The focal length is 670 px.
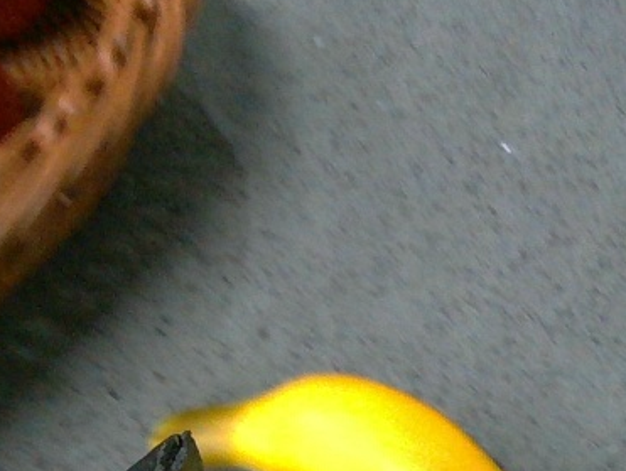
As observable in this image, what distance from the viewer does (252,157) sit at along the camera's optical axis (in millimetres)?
263

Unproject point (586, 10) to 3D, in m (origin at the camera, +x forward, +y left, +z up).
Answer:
(0.306, -0.126, 0.104)

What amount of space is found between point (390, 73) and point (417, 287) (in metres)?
0.106

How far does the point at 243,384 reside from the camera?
8.15 inches

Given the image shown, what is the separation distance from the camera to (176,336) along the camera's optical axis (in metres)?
0.219

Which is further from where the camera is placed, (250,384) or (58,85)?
(58,85)

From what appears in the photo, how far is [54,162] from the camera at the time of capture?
17.5 centimetres

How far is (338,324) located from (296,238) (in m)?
0.038

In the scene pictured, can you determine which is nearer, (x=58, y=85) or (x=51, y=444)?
(x=51, y=444)

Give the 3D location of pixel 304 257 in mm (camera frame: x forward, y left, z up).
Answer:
(234, 2, -8)

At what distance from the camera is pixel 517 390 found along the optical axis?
19.8 centimetres

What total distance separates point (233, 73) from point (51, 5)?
0.074m

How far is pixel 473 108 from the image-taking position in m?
0.272

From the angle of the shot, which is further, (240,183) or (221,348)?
(240,183)

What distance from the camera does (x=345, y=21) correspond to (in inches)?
12.17

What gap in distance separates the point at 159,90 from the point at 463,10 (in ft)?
0.552

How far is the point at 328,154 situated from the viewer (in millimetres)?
262

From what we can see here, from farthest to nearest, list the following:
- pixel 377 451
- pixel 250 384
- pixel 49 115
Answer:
pixel 250 384, pixel 49 115, pixel 377 451

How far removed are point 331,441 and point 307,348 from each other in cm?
5.6

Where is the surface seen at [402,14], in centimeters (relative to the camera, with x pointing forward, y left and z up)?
(31.0, -4.1, 9.9)

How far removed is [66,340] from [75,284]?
21 millimetres

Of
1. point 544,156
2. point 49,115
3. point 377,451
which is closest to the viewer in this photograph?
point 377,451

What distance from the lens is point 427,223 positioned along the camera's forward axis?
239mm
